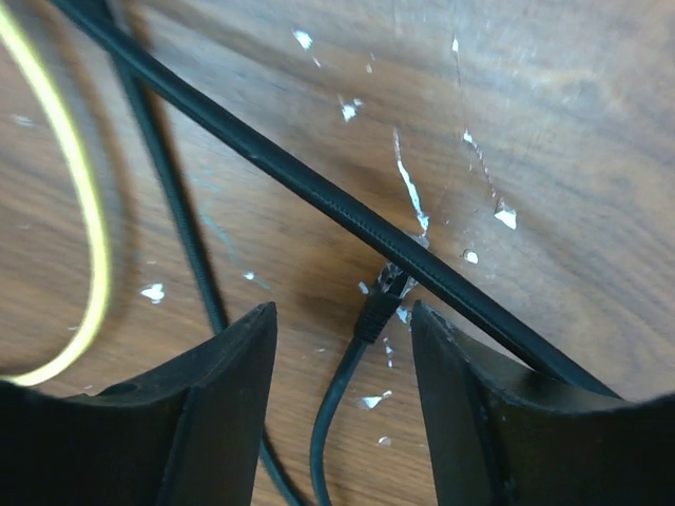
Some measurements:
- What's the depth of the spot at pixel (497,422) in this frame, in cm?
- It's 6.7 centimeters away.
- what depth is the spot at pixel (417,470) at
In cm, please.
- Roughly 20.2 centimeters.
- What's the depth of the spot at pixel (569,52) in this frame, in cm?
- 12.4 centimeters.
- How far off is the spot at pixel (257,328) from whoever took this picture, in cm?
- The depth is 12.0 centimeters.
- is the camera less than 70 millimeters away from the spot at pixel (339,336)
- No.
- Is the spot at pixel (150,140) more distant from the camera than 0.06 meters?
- Yes.
